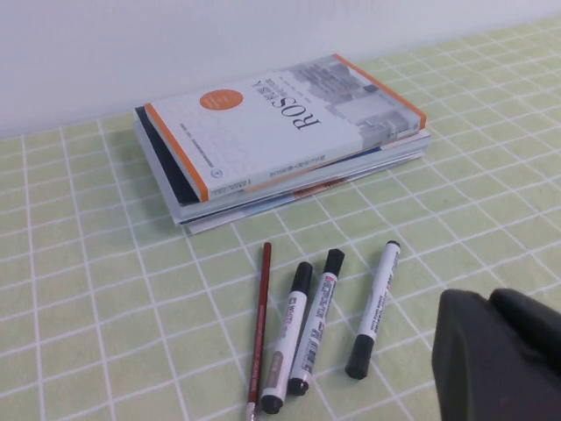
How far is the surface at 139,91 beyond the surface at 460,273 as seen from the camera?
0.244 m
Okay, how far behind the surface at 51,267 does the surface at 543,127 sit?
0.147 m
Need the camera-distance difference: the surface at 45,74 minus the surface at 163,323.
0.215 m
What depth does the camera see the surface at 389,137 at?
0.562 m
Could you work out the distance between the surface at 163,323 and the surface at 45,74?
0.390 m
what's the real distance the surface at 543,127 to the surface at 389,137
0.220 m
